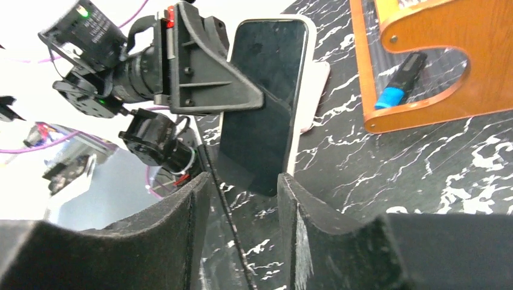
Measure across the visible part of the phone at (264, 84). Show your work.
Physical span: about 14.3 cm
Endpoints: (249, 190), (275, 19)
Apparent span = sqrt((275 - 249)^2 + (190 - 19)^2) = 173 px
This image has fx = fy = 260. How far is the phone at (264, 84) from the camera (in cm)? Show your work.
Depth = focal length * physical span / apparent span = 260 * 14.3 / 173 = 21.5 cm
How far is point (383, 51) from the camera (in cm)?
43.4
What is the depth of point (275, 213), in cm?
39.0
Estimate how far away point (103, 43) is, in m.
0.259
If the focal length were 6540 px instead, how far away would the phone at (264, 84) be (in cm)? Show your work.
Depth = focal length * physical span / apparent span = 6540 * 14.3 / 173 = 540.6 cm
